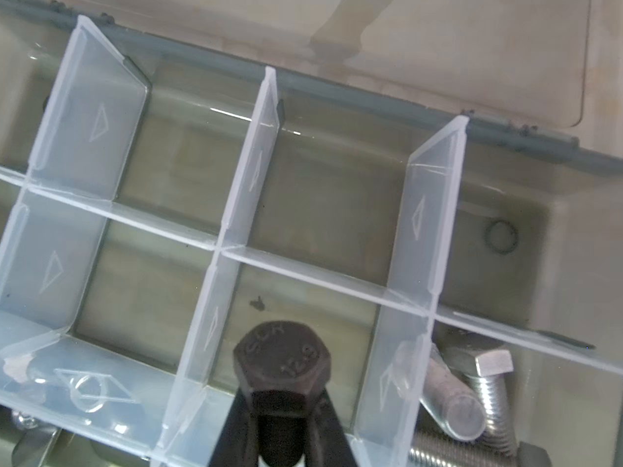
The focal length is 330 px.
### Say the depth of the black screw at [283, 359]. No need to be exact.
8 cm.

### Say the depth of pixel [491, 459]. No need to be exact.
14 cm.

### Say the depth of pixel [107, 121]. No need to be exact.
14 cm.

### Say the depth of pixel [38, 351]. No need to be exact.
13 cm.

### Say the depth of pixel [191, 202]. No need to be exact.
16 cm.

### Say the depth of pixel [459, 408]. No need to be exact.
12 cm.

